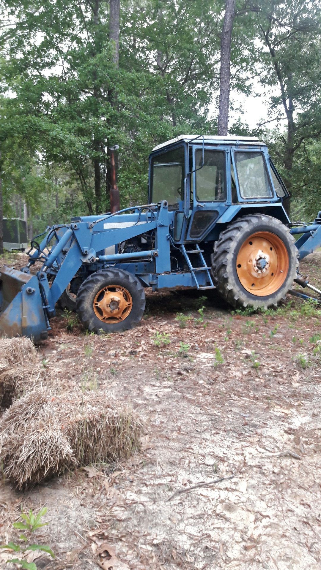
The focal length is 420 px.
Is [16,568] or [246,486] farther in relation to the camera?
[246,486]

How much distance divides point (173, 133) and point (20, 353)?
35.0 feet

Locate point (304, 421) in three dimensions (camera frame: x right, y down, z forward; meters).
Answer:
(1.19, 1.13, 3.49)

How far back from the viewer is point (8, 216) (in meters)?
19.7

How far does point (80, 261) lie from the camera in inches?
240

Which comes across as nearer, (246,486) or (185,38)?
(246,486)

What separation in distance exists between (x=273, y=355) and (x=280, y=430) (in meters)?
1.71

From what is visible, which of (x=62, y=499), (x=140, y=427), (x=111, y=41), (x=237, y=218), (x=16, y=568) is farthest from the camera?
(x=111, y=41)

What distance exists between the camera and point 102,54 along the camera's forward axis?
12203 millimetres

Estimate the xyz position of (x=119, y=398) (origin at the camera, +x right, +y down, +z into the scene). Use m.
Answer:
(-0.38, 1.05, 3.92)

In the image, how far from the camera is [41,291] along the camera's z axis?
5645 millimetres

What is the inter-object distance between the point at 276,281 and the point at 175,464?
15.5 ft

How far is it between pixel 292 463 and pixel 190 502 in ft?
2.67

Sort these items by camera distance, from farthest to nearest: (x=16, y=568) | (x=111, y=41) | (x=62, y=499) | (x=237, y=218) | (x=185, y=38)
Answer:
1. (x=185, y=38)
2. (x=111, y=41)
3. (x=237, y=218)
4. (x=62, y=499)
5. (x=16, y=568)

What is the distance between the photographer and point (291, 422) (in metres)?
3.45

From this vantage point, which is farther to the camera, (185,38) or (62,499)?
(185,38)

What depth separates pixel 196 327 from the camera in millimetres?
6215

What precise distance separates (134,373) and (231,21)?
11.9 meters

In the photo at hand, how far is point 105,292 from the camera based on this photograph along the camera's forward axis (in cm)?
603

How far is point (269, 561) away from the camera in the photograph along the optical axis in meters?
2.16

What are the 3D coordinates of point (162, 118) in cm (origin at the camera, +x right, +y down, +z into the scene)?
(6, -616, 1557)

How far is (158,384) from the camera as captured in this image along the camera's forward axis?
425 centimetres

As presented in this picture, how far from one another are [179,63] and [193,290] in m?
12.9
